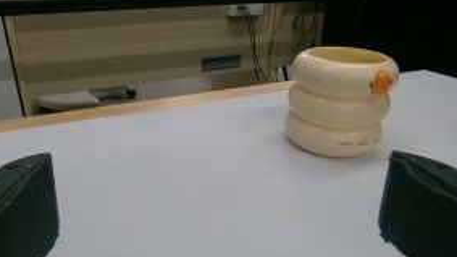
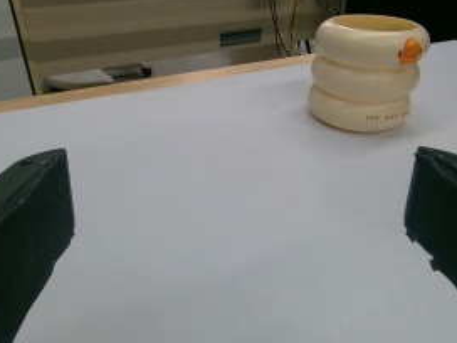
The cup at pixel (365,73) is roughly 0.10 m across.
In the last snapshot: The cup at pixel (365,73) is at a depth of 0.33 m.
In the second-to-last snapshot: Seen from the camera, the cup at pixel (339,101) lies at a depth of 0.34 m.
